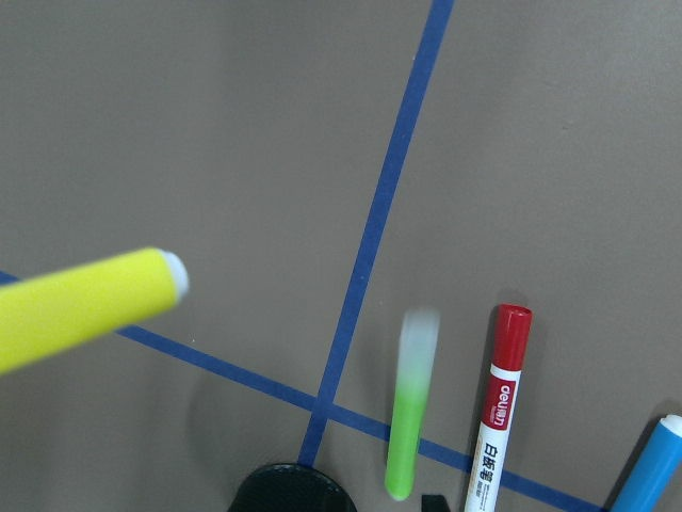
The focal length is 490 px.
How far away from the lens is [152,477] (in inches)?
12.81

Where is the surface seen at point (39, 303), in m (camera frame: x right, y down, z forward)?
(-0.103, 0.017, 0.167)

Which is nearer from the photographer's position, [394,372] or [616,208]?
[616,208]

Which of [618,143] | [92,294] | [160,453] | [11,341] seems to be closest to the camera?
[11,341]

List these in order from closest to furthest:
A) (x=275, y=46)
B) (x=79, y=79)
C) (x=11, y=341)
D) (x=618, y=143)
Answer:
(x=11, y=341)
(x=618, y=143)
(x=275, y=46)
(x=79, y=79)

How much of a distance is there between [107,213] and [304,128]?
13.4 cm

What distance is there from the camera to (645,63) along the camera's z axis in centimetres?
22.3

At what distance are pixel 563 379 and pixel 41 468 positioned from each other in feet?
1.153

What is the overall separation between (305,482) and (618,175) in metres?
0.238

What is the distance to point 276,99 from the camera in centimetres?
26.3

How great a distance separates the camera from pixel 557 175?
239mm

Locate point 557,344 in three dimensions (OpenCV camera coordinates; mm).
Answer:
(112, 46, 253)

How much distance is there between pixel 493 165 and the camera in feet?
0.804

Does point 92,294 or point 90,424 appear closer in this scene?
point 92,294

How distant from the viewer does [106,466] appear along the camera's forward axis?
0.333 meters

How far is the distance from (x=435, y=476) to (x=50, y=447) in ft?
0.863

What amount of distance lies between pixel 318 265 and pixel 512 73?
0.454 ft

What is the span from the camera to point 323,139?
26.1 cm

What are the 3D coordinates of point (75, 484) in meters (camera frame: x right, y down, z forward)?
(-0.186, 0.161, 0.342)

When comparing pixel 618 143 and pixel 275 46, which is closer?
pixel 618 143

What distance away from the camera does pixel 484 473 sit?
0.259 meters

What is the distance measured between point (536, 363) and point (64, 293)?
0.221 m

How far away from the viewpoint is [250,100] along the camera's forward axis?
26.7 cm
